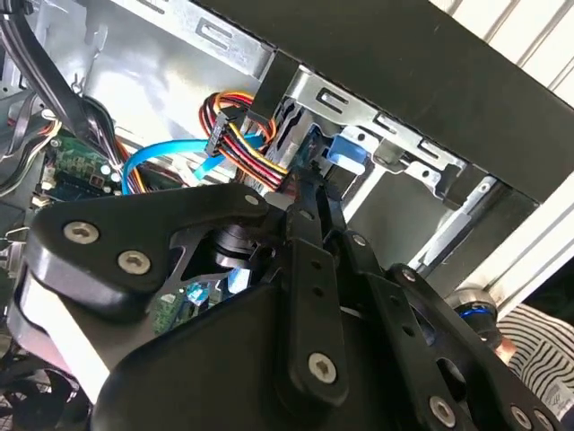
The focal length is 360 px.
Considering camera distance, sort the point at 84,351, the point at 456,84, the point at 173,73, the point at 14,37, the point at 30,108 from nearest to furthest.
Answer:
1. the point at 84,351
2. the point at 456,84
3. the point at 14,37
4. the point at 30,108
5. the point at 173,73

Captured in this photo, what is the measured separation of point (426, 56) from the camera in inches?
4.71

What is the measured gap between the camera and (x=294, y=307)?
0.07 meters

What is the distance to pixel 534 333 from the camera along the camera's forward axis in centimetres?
69.4

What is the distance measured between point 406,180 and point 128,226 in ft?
0.66

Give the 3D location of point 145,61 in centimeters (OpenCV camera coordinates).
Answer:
(-10.9, -11.9, 27.5)

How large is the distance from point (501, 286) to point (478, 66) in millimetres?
382

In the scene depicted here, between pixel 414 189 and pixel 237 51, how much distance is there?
148 mm

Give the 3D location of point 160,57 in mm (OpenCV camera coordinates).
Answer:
(-97, -121, 274)

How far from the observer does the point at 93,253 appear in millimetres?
67

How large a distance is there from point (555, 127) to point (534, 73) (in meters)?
0.21

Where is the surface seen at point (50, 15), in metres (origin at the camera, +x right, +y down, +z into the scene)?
(-0.136, -0.115, 0.204)

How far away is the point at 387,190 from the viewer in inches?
10.28

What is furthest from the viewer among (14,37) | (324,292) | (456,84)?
(14,37)

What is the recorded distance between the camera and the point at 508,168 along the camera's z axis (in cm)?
14.3

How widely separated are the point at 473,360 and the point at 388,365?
1.23 inches

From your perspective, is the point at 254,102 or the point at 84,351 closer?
the point at 84,351

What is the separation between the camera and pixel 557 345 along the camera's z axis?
0.65 meters

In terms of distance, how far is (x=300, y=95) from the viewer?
0.13 metres

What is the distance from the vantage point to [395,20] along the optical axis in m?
0.11

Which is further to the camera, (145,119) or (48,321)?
(145,119)

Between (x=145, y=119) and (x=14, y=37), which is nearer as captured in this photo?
(x=14, y=37)

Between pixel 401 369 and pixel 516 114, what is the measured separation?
0.11m
